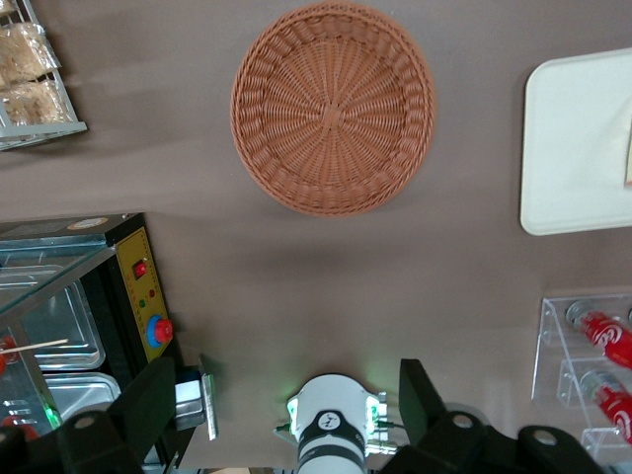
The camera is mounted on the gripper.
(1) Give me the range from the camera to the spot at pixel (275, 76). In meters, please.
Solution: 0.574m.
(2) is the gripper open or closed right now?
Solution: open
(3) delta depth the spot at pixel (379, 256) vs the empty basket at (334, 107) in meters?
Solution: 0.095m.
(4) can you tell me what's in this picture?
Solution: a top-down view of a grey-brown table with a round wicker basket, a white tray, red bottles in a clear rack, packaged food on a rack, a black machine with a yellow panel, and a white robot part at the bottom.
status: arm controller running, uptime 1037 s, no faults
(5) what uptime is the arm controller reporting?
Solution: it's reporting an uptime of 1037 s.
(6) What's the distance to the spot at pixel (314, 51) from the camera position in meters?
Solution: 0.560m.
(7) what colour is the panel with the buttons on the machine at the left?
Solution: yellow
